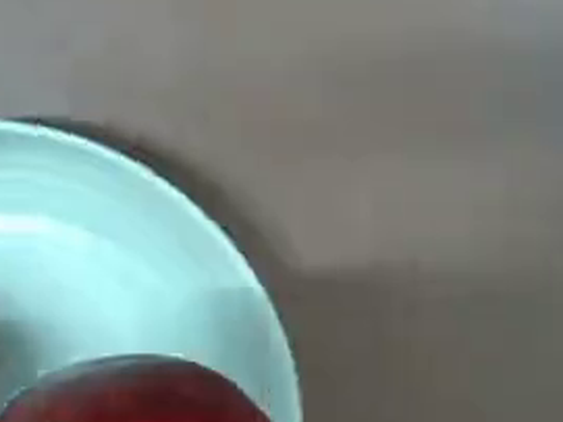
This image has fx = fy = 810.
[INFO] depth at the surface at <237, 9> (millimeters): 259
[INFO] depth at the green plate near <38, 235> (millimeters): 255
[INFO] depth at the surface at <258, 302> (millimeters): 251
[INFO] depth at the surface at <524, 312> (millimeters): 274
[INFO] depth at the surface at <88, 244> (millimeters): 256
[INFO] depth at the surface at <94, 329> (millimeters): 260
